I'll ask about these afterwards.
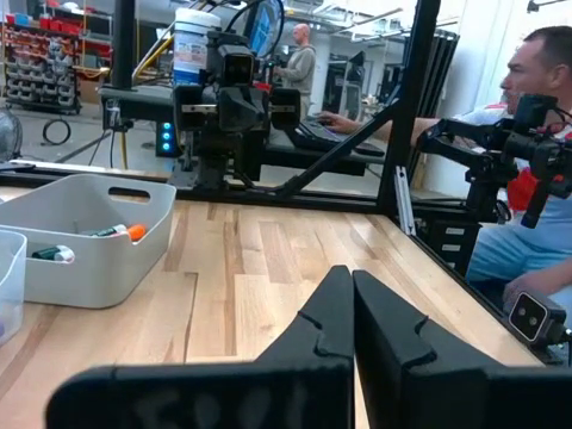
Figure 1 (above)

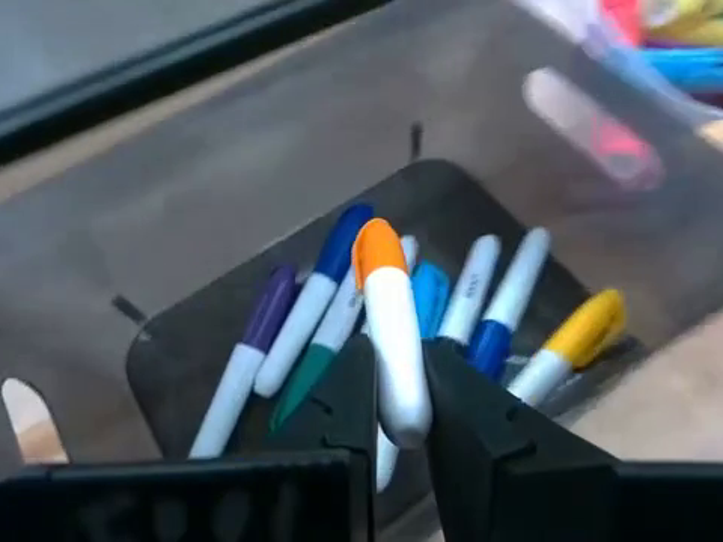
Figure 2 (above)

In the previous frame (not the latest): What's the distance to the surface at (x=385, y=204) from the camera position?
0.636 m or so.
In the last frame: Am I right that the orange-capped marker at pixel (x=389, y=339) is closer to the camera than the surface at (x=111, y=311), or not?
Yep.
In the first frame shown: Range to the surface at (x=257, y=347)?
It's 0.313 m away.
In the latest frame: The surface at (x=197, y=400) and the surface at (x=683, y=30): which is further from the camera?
That's the surface at (x=683, y=30).
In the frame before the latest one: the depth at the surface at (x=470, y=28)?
I'd say 3.263 m.
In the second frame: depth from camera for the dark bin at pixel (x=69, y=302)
I'd say 0.184 m.
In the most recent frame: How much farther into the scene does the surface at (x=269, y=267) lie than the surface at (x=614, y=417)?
The surface at (x=269, y=267) sits 0.033 m further back.
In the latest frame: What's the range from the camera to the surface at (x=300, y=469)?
Somewhere near 0.036 m.
